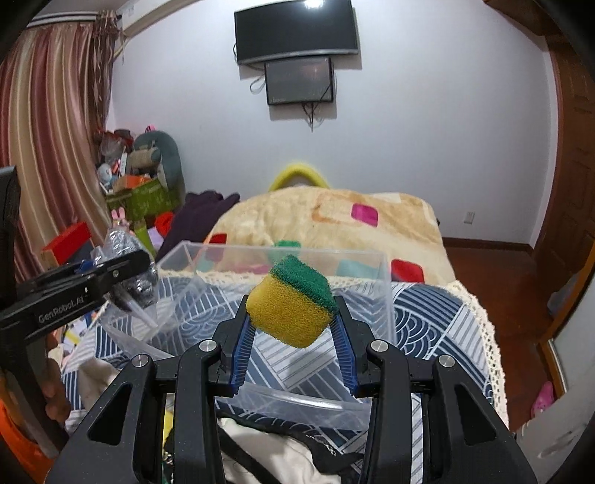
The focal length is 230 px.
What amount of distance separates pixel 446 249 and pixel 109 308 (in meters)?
1.838

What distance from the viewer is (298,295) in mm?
97

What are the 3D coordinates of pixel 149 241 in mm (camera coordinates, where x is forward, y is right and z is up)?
(904, -640, 28)

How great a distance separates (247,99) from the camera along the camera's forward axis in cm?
122.8

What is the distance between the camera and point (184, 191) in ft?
5.487

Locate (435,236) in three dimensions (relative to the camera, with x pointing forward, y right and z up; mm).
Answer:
(608, 445, 35)

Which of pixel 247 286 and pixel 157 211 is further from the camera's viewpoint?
pixel 157 211

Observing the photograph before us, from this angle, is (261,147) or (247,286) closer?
(247,286)

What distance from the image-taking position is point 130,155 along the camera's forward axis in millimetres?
1366

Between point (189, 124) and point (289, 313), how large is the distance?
1726mm

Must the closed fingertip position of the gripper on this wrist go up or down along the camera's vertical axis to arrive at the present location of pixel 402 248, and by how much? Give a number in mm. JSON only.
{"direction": "up", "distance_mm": 35}

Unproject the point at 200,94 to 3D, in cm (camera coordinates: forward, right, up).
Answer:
(123.7, -61.4, 105.0)

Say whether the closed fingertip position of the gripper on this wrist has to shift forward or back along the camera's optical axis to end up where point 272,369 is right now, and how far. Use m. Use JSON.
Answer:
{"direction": "forward", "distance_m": 0.065}

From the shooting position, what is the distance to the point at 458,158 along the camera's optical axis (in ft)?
3.679

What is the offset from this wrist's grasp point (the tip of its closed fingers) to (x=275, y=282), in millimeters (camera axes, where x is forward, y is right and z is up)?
(-30, -8, 22)

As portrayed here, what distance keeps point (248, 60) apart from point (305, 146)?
2.220 feet

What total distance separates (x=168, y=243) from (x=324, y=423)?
746mm

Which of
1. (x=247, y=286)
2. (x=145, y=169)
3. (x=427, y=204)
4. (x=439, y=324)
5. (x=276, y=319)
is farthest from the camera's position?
(x=145, y=169)

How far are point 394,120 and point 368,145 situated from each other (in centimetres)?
23.7

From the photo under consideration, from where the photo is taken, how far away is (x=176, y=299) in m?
0.266

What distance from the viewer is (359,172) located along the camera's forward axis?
1.356 meters

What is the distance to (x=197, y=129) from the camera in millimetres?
1382

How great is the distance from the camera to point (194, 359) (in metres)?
0.067

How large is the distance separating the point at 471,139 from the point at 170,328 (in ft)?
5.681

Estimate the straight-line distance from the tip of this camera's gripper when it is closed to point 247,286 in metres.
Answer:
0.179

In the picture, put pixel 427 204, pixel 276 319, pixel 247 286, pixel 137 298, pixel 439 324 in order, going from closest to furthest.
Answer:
pixel 276 319, pixel 137 298, pixel 439 324, pixel 247 286, pixel 427 204

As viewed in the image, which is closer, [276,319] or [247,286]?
[276,319]
